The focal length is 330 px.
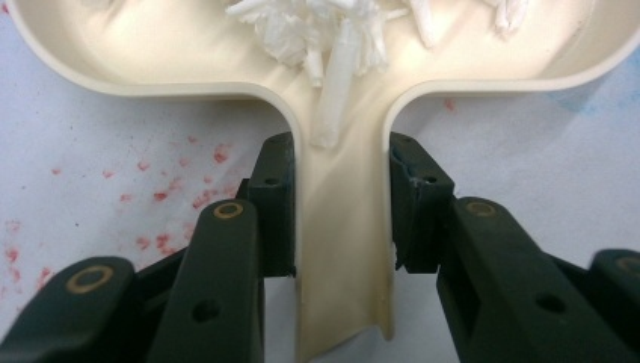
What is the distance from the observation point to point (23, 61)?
10.7cm

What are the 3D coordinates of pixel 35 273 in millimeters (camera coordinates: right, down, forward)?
(-97, 32, 111)

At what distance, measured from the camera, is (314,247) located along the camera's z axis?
0.096 m

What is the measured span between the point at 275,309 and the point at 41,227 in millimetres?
84

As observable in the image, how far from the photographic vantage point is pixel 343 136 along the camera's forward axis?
97 mm

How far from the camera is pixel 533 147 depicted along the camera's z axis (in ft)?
0.354

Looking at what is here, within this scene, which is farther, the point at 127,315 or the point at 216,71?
the point at 216,71

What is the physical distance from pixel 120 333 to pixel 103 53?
8.3cm

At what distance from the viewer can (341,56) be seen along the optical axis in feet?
0.303

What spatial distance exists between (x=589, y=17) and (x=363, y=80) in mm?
70

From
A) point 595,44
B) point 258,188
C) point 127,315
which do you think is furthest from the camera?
point 595,44

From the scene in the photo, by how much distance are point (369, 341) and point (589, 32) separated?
11.5cm

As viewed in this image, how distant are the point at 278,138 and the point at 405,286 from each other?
0.065m

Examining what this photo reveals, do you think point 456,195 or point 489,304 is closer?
point 489,304

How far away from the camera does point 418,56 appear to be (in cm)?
9.7

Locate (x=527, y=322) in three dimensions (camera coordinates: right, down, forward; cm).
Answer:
(2.9, 2.0, 4.5)

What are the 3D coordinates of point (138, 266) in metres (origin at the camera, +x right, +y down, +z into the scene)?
(-0.061, 0.029, 0.110)

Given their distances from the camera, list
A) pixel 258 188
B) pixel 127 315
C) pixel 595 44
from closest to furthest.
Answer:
pixel 127 315
pixel 258 188
pixel 595 44

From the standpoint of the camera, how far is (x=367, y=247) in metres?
0.096

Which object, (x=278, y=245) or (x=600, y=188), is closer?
(x=278, y=245)

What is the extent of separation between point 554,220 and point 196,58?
0.126 meters

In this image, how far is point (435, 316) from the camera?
4.38 inches

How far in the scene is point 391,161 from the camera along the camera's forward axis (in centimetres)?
8.6
